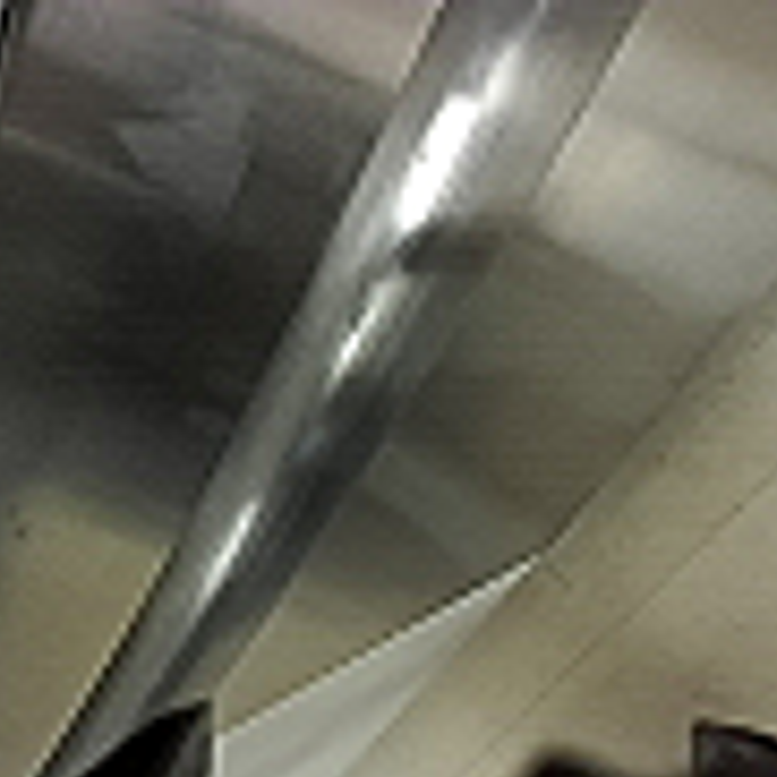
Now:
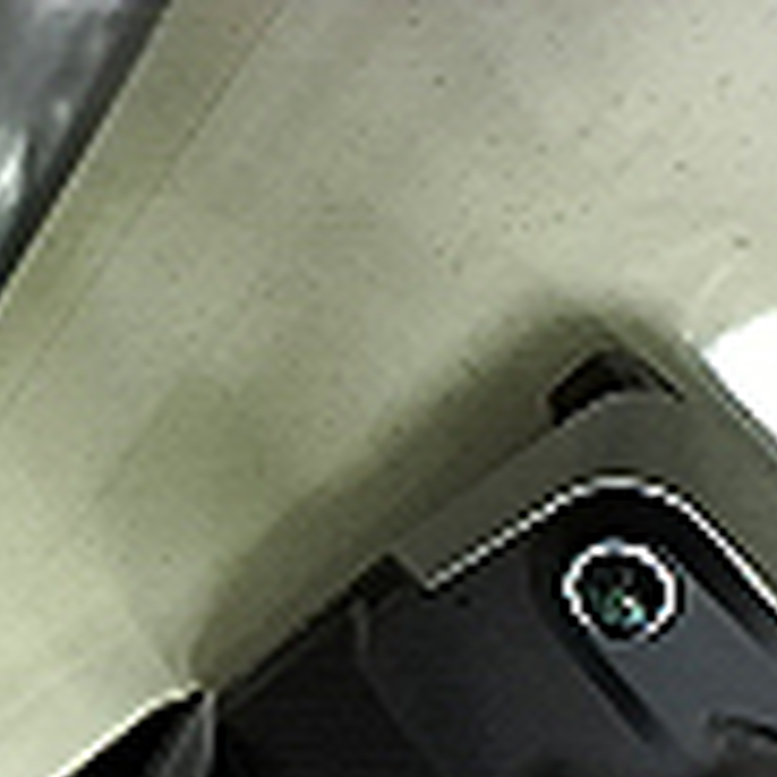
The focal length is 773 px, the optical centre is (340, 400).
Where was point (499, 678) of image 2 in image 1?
out of view
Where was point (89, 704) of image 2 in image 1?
out of view
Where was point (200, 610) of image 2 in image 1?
out of view
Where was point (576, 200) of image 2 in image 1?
out of view
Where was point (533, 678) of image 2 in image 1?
out of view
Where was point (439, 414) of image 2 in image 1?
out of view
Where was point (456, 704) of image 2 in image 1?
out of view
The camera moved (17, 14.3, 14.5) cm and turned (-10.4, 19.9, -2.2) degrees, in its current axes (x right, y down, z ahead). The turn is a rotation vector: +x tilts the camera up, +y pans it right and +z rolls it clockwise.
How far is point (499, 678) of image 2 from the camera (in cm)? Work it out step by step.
Match in image 1: out of view, so can't triangulate
Depth by eye: about 44.8 cm
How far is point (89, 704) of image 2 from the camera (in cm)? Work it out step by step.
Match in image 1: out of view, so can't triangulate
Depth by eye: about 98.5 cm
